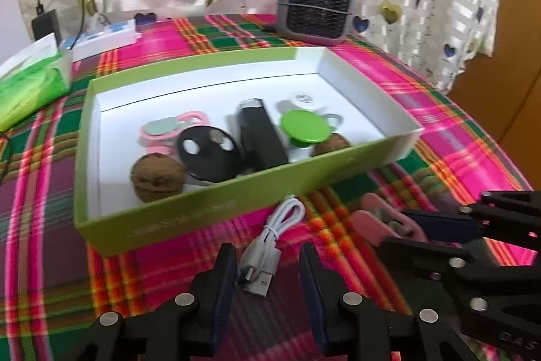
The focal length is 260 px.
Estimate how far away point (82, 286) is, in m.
0.104
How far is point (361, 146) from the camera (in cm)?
14.8
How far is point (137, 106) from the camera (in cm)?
20.0
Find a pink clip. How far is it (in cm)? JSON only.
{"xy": [365, 220], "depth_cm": 14.1}
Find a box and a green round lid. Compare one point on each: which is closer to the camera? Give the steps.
Box: at (210, 83), depth ≈ 22.6 cm
Green round lid: at (305, 126), depth ≈ 15.9 cm
Comparison: 15.9 < 22.6
Answer: green round lid
